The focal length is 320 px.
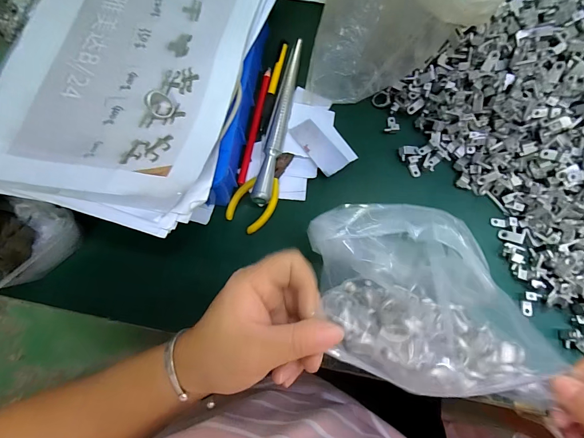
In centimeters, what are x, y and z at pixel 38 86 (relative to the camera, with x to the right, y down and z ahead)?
(-23.0, -12.0, 29.0)

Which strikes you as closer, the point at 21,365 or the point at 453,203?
the point at 453,203

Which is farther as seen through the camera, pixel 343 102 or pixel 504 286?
pixel 343 102

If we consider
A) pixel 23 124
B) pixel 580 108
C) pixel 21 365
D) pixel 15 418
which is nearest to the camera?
pixel 15 418

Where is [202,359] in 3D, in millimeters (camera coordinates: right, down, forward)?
(-55, 87, 197)

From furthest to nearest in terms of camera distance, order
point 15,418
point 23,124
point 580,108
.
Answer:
point 580,108 > point 23,124 > point 15,418

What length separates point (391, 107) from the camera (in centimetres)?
39.5

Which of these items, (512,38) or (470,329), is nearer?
(470,329)

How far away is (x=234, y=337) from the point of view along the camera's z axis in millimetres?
194

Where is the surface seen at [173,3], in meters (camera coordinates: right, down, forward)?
(-0.121, -0.219, 0.324)

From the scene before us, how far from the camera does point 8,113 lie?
0.279m

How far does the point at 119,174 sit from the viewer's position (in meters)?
0.252

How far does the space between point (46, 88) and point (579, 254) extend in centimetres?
53.4

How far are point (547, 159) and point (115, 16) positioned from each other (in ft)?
1.508

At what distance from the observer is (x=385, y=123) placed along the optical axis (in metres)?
0.397

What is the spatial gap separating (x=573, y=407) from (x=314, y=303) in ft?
0.611

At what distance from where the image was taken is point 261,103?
1.310 feet

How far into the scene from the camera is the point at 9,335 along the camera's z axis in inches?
40.79

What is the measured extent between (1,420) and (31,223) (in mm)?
175

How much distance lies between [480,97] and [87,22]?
41.8 cm

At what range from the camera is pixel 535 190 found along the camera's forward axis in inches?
13.31

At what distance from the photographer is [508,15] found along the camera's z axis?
33.8 centimetres

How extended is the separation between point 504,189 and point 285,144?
252 millimetres
